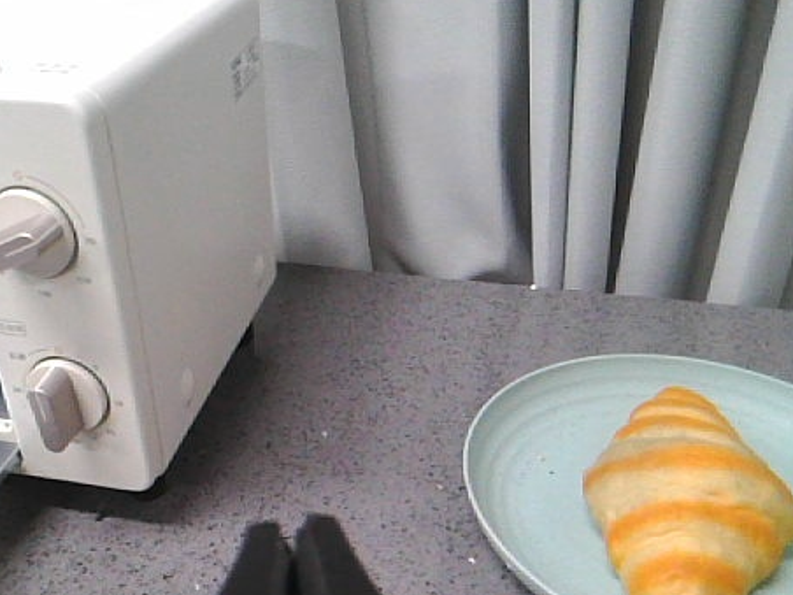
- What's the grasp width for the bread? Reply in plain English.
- Somewhere near 82 millimeters.
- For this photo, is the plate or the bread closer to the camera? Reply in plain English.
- the bread
